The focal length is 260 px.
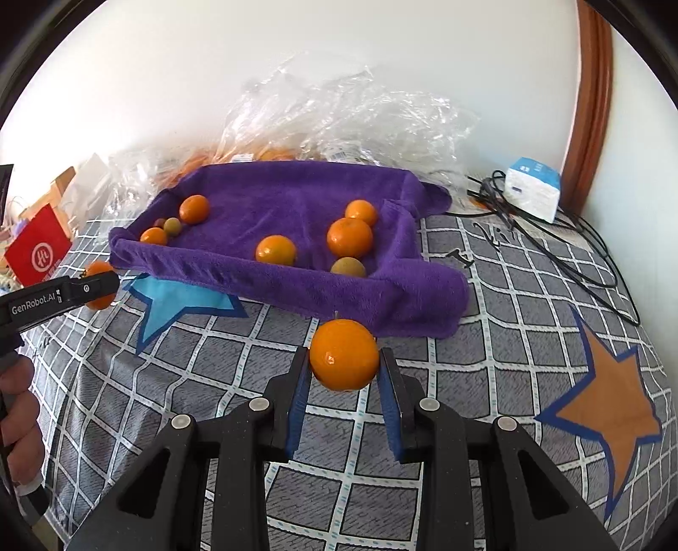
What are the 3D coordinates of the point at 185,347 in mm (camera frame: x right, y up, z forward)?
(-125, -46, 176)

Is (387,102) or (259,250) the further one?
(387,102)

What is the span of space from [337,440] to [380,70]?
49.9cm

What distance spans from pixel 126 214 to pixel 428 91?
0.57 meters

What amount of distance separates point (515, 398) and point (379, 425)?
92mm

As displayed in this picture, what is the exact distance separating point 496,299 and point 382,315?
0.346 feet

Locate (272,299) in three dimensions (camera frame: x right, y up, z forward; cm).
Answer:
(-5.5, -0.8, 19.6)

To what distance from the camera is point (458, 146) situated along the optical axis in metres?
0.33

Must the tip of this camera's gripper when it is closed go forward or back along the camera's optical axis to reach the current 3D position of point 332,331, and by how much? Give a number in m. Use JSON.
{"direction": "back", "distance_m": 0.019}

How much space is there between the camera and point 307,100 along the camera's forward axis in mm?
352

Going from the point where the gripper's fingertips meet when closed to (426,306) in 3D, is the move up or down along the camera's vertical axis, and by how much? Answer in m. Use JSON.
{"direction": "up", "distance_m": 0.025}

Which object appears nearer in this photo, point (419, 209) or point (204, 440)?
point (204, 440)

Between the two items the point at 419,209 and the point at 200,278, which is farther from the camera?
the point at 419,209

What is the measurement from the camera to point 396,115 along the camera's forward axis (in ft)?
1.06

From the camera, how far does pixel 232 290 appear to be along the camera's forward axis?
0.20 meters

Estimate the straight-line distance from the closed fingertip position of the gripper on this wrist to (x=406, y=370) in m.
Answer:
0.05

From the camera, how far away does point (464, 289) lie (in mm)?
161

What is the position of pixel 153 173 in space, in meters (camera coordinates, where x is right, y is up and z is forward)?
(-0.340, 0.206, 0.339)

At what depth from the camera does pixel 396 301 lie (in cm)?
16.6

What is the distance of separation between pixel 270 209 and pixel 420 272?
20.8 cm

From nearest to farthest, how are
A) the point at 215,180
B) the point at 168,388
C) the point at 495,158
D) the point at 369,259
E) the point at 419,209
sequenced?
the point at 168,388, the point at 369,259, the point at 419,209, the point at 215,180, the point at 495,158

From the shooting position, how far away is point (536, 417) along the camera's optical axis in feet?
0.40

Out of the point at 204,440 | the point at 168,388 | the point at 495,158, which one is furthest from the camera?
the point at 495,158

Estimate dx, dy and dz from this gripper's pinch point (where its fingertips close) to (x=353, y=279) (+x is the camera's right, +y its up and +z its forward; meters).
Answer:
(0.005, 0.043, 0.039)

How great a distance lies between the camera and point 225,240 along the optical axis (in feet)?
0.85

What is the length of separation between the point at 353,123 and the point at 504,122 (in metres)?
0.29

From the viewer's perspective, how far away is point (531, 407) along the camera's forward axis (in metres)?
0.13
